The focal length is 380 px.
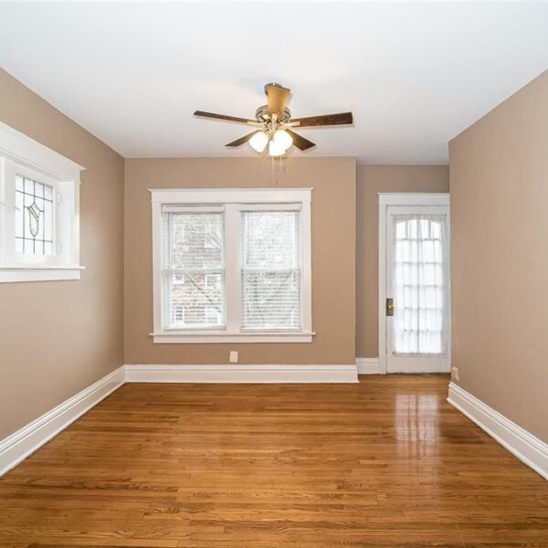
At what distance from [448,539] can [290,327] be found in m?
2.81

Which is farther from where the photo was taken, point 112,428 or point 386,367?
point 386,367

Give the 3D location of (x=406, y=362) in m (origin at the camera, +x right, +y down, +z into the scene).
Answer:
(1.72, 1.14, 4.86)

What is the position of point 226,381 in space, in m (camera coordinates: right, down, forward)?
(-0.57, 1.28, 4.50)

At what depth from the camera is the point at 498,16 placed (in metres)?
2.00

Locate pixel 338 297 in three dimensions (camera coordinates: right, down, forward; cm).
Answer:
(77, 28, 451)

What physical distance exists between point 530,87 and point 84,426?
4.42 m

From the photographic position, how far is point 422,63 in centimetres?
247

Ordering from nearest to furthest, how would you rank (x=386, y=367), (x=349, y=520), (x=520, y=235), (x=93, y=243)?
(x=349, y=520) → (x=520, y=235) → (x=93, y=243) → (x=386, y=367)

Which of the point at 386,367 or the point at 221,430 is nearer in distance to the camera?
the point at 221,430

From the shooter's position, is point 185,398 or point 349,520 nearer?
point 349,520

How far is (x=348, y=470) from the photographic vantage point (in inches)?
100.0

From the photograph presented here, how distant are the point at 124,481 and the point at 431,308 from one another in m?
3.94

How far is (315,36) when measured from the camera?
218 cm

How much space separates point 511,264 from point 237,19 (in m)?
2.56

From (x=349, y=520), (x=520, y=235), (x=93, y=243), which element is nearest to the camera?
(x=349, y=520)

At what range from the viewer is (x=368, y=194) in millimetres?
4867

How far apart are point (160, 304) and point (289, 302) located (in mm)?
1558

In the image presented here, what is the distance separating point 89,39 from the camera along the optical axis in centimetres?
222

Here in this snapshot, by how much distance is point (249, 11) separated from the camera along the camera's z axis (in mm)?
1966

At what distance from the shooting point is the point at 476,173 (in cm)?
340

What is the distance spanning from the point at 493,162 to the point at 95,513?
3775 mm
